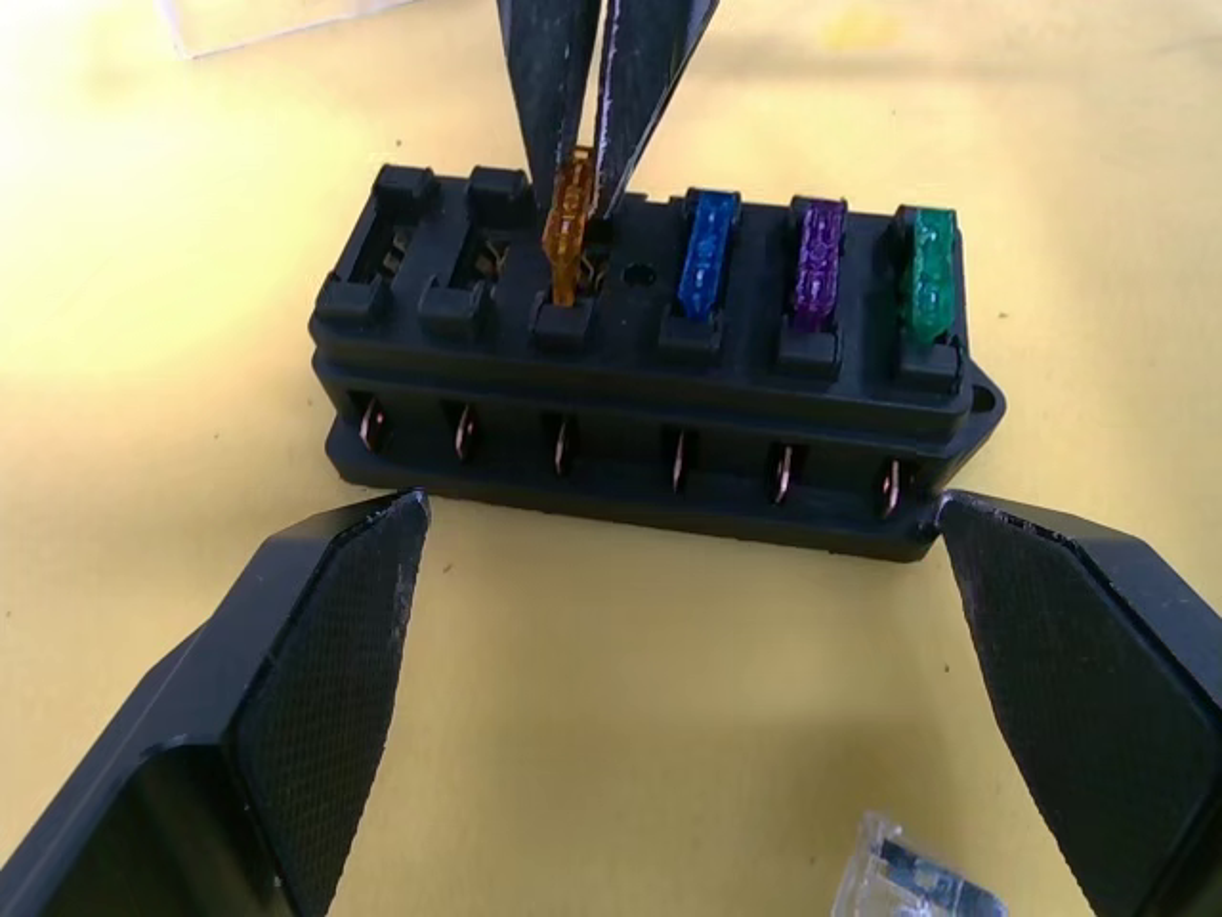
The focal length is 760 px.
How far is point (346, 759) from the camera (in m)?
0.074
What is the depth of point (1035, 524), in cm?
8.0
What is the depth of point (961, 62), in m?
0.186
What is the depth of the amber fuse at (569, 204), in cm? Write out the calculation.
True span ≈ 2.3 cm
Endpoints: (554, 305), (579, 143)
Span in the image = √((579 - 554)² + (305 - 143)²) = 164 px
Depth = focal length · true span / span in the image = 760 · 2.3 / 164 = 10.7 cm
